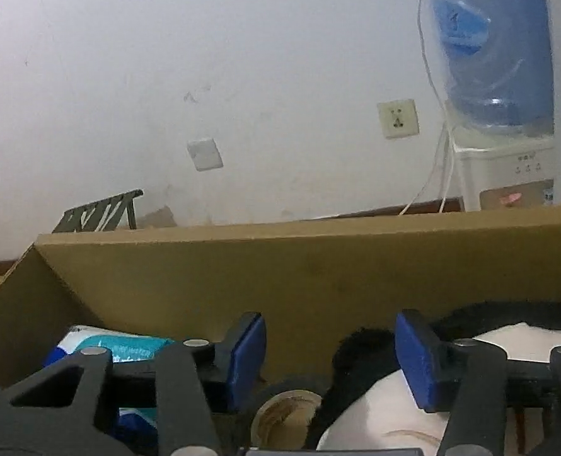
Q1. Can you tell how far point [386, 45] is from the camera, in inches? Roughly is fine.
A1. 34 inches.

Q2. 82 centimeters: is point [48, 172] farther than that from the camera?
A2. Yes.

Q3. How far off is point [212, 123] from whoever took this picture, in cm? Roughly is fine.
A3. 110 centimeters.

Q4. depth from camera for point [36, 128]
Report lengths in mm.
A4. 1253 millimeters.

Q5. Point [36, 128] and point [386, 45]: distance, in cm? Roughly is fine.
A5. 102 centimeters.

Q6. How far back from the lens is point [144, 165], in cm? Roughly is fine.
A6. 123 centimeters.

